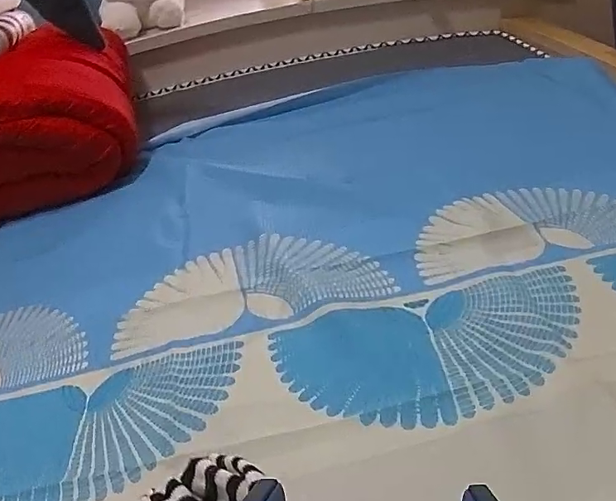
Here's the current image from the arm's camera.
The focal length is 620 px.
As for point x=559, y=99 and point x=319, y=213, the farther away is point x=559, y=99.
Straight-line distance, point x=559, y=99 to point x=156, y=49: 85.5 centimeters.
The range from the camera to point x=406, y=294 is 53.8 centimeters.
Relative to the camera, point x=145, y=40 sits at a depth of 128.2 centimeters.
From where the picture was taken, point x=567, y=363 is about 42.1 centimeters away.
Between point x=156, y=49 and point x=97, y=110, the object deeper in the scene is point x=156, y=49.
